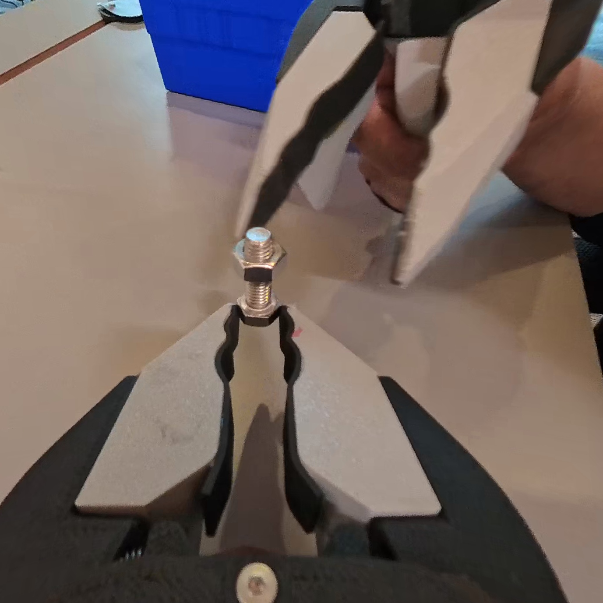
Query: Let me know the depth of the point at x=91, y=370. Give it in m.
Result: About 0.182 m from the camera.
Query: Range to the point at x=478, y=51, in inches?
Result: It's 5.0 in away.
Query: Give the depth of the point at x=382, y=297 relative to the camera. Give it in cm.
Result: That's 23.7 cm.
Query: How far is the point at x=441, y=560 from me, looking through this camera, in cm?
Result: Somewhere near 5.5 cm.
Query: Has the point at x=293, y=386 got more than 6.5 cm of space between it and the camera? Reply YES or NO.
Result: YES
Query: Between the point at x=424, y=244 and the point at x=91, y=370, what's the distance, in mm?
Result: Roughly 177 mm.
